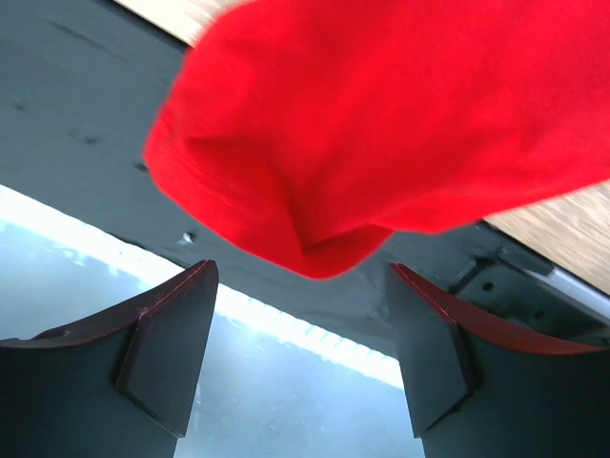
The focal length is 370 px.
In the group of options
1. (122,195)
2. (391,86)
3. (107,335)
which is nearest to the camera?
(107,335)

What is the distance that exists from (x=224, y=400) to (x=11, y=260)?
0.17 meters

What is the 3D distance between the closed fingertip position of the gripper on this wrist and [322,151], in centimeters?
5.9

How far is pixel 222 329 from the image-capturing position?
0.784 feet

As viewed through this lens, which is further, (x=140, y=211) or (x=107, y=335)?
(x=140, y=211)

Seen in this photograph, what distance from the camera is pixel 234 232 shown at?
0.18 metres

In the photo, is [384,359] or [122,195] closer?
[122,195]

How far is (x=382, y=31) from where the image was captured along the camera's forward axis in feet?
0.49

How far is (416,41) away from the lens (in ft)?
0.49

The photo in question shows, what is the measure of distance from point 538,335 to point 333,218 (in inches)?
4.42

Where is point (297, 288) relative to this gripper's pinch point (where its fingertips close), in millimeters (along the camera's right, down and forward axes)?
(-2, 17, 69)

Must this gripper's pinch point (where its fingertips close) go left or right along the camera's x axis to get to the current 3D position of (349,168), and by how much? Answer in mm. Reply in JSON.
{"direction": "right", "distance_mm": 23}

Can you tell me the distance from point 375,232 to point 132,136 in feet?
0.41

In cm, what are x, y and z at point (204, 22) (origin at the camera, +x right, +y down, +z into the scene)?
(-4.2, -8.4, 15.1)

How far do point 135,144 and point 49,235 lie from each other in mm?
80

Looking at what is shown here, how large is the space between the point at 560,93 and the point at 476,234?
7.5 centimetres

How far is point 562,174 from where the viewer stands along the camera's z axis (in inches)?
6.92

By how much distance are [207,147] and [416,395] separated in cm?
12.7

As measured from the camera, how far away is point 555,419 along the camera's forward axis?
0.181ft

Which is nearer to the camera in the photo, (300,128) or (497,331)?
(497,331)

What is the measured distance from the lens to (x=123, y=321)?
85 mm

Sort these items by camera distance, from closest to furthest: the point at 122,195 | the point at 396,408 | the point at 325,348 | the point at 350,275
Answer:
the point at 122,195 → the point at 350,275 → the point at 325,348 → the point at 396,408

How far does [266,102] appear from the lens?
0.16 metres

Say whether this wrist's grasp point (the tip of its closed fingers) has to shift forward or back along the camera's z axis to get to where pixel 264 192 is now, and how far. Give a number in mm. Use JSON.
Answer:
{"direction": "forward", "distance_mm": 25}

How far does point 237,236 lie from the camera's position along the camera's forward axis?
0.18 m

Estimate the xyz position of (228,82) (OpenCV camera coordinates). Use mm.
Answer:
(-33, -61, 156)

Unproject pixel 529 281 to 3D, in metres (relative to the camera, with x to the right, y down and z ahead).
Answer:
(0.123, 0.029, 0.204)
